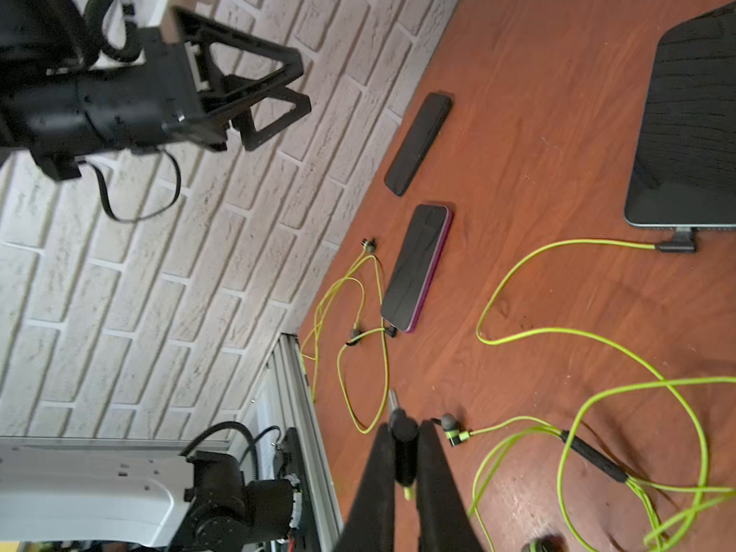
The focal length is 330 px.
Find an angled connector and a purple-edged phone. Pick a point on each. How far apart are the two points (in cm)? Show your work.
Angled connector: at (677, 243), depth ≈ 19.5 cm
Purple-edged phone: at (419, 269), depth ≈ 37.7 cm
Offset across the image ≈ 15.0 cm
Depth offset = 37.7 − 19.5 = 18.2 cm
Total distance = √(offset across the image² + depth offset²) = √(15.0² + 18.2²) = 23.6 cm
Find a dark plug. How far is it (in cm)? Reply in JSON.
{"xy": [398, 417], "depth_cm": 8.8}
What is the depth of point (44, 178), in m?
0.44
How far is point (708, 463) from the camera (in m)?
0.16
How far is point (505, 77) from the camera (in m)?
0.37
